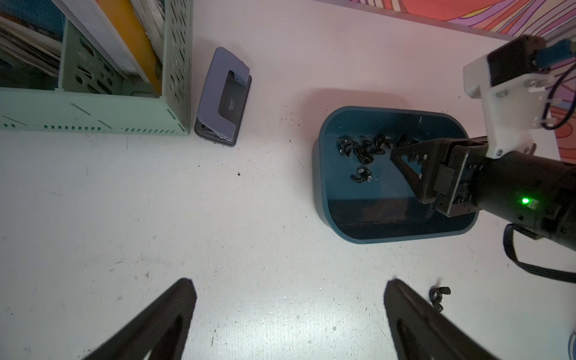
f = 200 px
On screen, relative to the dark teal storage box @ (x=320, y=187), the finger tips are lower.
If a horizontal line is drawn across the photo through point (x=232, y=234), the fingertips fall below it.
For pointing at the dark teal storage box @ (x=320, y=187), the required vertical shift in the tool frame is down.
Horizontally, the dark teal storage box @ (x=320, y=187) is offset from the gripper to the right.
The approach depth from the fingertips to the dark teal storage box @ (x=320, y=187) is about 155mm.
